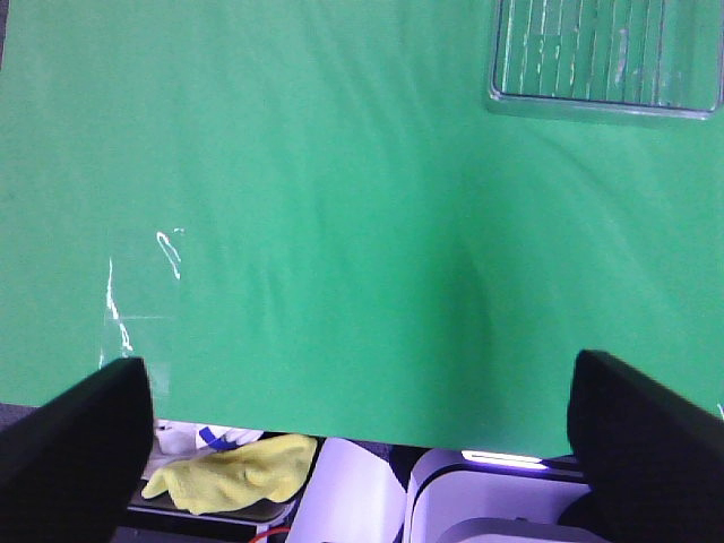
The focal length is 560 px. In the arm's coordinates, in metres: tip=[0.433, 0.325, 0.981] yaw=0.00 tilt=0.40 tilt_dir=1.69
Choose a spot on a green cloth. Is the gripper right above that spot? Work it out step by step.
Green cloth: pixel (405, 255)
Going straight down, the gripper lands at: (371, 307)
Gap right in the picture ≈ 0.022 m
Gap up in the picture ≈ 0.035 m
Picture right, in the arm's axes = (cos(yaw), sin(yaw)) = (cos(0.00), sin(0.00)) = (1.000, 0.000)
Picture up, in the arm's axes = (-sin(yaw), cos(yaw)) = (0.000, 1.000)
Move = gap right × picture right + gap up × picture up = 0.022 × (1.000, 0.000) + 0.035 × (0.000, 1.000) = (0.022, 0.035) m
Target = tip + move = (0.433, 0.325) + (0.022, 0.035) = (0.455, 0.360) m
Distance to move = √(0.022² + 0.035²) = 0.041 m
Lined up (within 0.02 m)? 0.041 ≥ 0.02, so no
